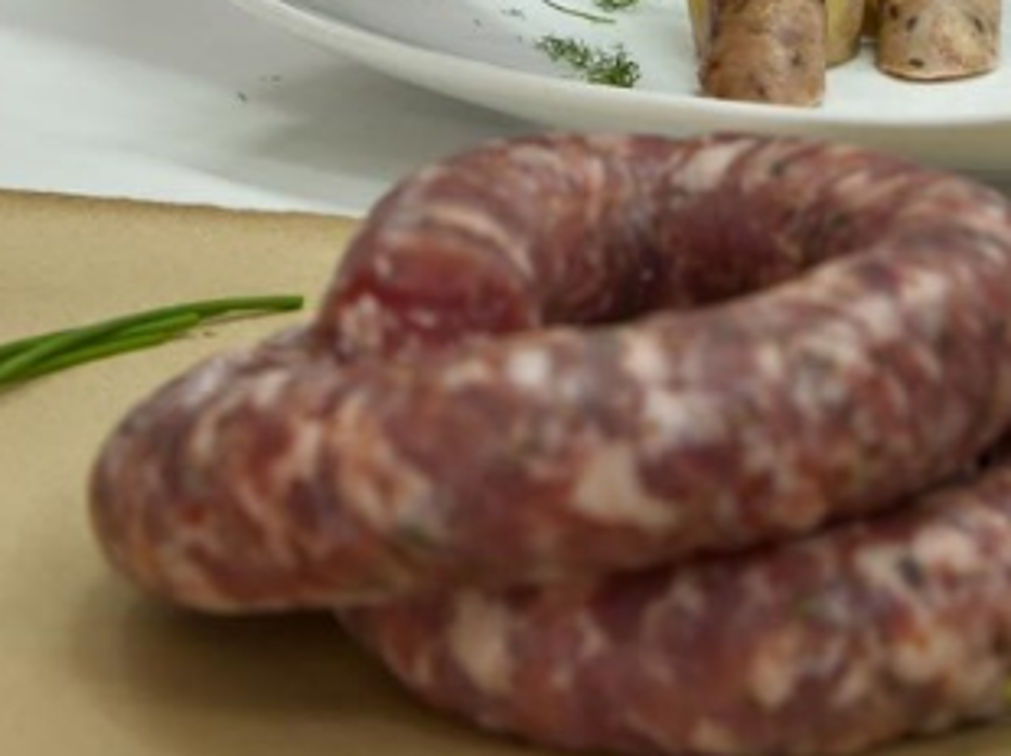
In this image, the depth of the raw sausage coil seen at (x=608, y=405) is roughly 70.2 cm.
The dill sprig seen at (x=591, y=60) sits 103.1 cm from the camera.
A string stretched from the raw sausage coil seen at (x=608, y=405) to the dill sprig seen at (x=591, y=60) would measure 33.5 cm.
In this image, the depth of point (x=115, y=386) is roughly 84.9 cm.
